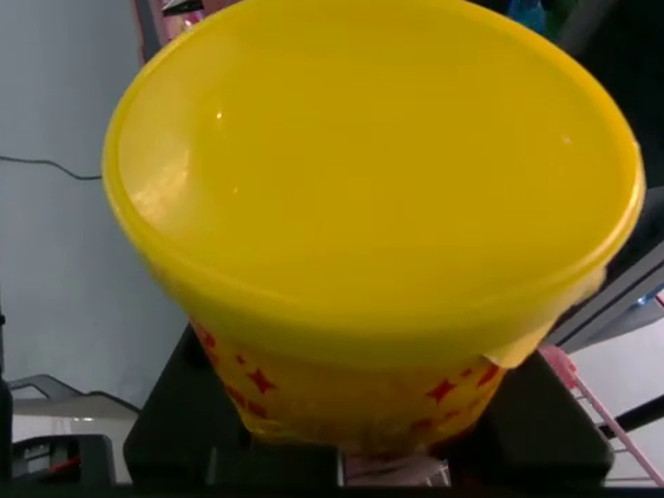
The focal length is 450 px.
> Straight-line distance, point x=21, y=392 to point x=621, y=86 (m)? Number only.
1.028
> Is point x=101, y=388 less than 0.48 meters out from the lens? Answer yes or no.
No.
> How far away from the viewer does point x=621, y=86 sit (m)? Number only.
0.401
> Need depth of point x=635, y=274 from the camera. In m, please. Number only.
0.458
> Depth order question: does point x=35, y=105 come after point x=21, y=392 going away from the camera? Answer yes or no.
Yes.
> Work out whether point x=645, y=228 or point x=80, y=404 is the more distant one.
point x=80, y=404
> Point x=80, y=404 and point x=35, y=105: distance (m)? Number only.
1.173
